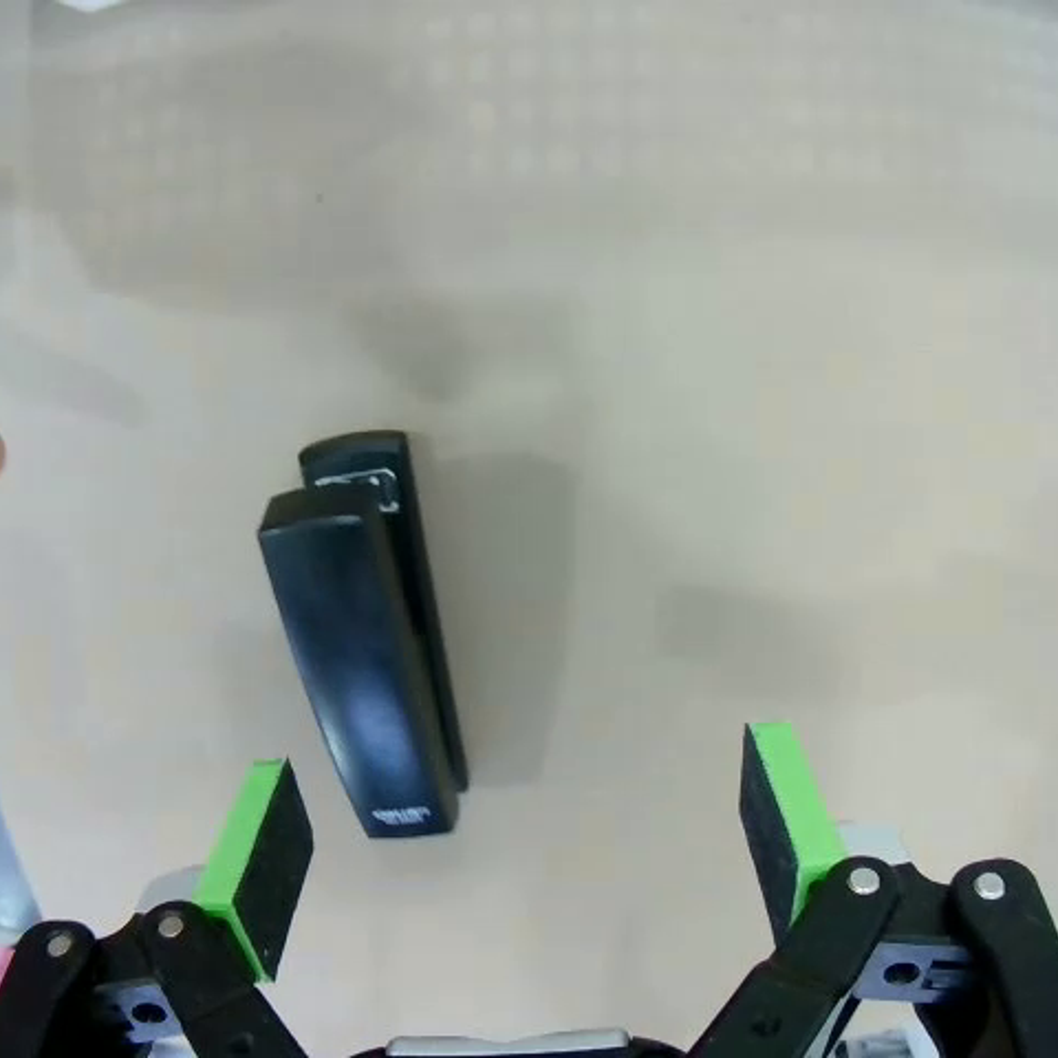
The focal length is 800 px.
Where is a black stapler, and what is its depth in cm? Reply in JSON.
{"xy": [342, 538], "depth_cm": 18.4}
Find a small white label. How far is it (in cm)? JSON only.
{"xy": [397, 816], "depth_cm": 22.7}
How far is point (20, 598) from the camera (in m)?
0.26
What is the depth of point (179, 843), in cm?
28.5
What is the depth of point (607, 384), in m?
0.23
